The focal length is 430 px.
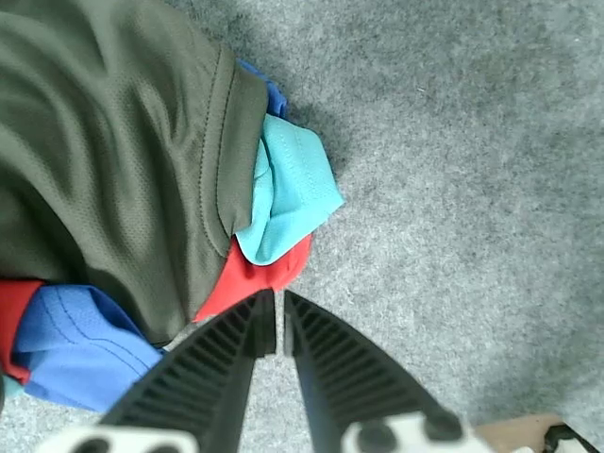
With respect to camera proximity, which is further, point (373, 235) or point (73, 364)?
point (373, 235)

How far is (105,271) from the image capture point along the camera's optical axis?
0.161 metres

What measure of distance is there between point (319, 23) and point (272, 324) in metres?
0.151

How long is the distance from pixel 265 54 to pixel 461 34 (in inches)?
3.67

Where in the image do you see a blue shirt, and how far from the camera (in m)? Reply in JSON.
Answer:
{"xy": [76, 345], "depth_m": 0.173}

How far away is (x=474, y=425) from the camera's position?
251mm

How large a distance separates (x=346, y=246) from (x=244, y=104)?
9.6 cm

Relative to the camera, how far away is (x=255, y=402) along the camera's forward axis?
10.35 inches

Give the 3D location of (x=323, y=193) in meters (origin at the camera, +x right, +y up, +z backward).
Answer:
(0.010, 0.015, -0.189)

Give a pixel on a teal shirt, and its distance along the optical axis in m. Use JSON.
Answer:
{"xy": [287, 188], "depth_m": 0.195}

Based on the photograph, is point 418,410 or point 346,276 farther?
point 346,276

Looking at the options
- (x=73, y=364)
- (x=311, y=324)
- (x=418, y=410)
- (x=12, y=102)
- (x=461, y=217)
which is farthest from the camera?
(x=461, y=217)

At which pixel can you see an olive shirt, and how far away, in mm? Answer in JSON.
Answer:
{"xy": [103, 161], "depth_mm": 156}

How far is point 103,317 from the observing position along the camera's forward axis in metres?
0.156

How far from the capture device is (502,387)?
0.799 ft

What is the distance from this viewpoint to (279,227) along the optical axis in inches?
7.96

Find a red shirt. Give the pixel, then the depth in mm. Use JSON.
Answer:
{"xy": [250, 279], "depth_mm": 212}

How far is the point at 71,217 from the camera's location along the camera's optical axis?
150 millimetres

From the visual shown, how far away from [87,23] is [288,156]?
9.5 centimetres

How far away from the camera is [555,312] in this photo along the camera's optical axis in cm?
23.1

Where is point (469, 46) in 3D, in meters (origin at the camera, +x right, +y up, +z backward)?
(0.080, 0.085, -0.202)
